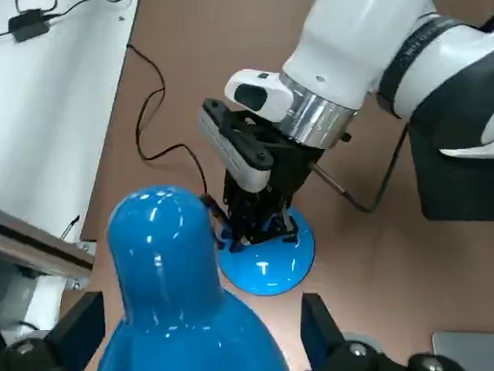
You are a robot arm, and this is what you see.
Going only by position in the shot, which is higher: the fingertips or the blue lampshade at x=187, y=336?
The fingertips.
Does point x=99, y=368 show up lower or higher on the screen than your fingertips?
Lower.
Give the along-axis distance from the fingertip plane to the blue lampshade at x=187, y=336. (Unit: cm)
0.6 centimetres.
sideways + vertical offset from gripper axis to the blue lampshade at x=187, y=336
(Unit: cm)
Left 0.9 centimetres / down 2.3 centimetres.
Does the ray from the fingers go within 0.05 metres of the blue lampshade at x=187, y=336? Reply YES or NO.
YES.
